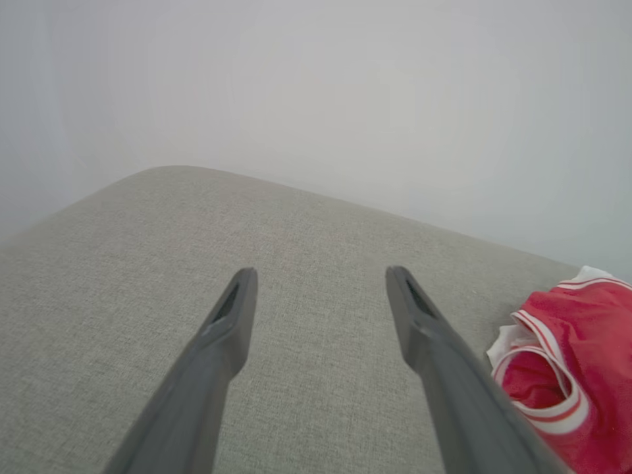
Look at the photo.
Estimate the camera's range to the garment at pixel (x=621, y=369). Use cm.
About 17.4 centimeters
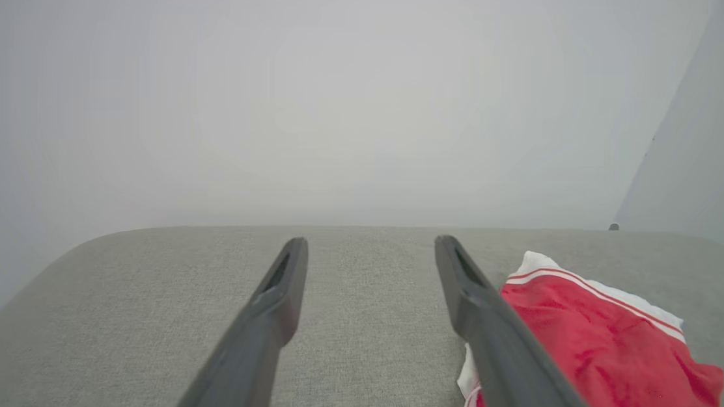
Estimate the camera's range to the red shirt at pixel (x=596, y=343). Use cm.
About 20.9 centimeters
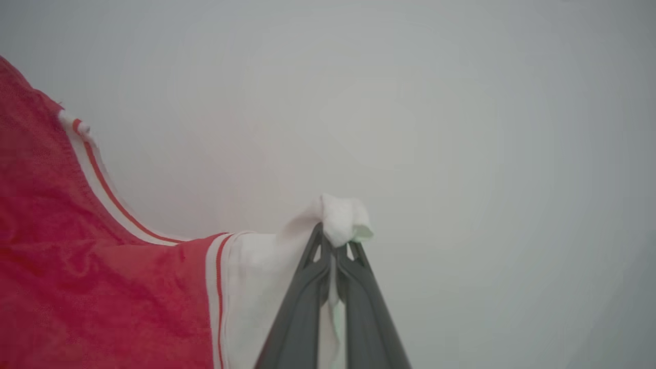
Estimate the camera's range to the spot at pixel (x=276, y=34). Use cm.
About 31.4 centimeters
